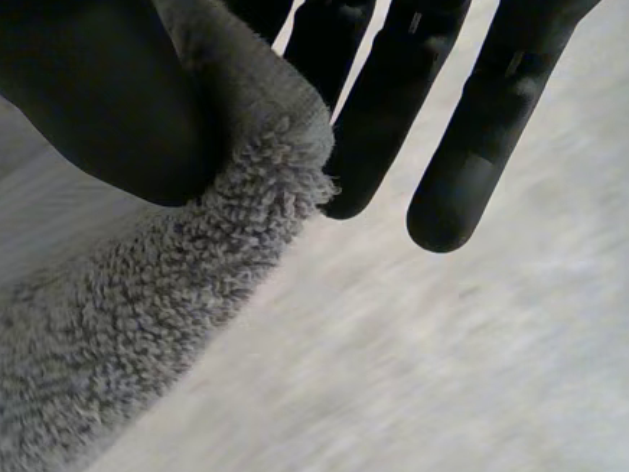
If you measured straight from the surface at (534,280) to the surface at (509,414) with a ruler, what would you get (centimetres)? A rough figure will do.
19 cm
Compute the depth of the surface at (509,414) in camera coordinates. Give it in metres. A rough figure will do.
0.79 m
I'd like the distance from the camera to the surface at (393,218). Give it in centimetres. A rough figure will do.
71 cm
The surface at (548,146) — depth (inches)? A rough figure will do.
33 in
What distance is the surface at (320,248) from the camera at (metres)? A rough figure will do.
0.67 m
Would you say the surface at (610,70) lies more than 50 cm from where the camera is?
Yes
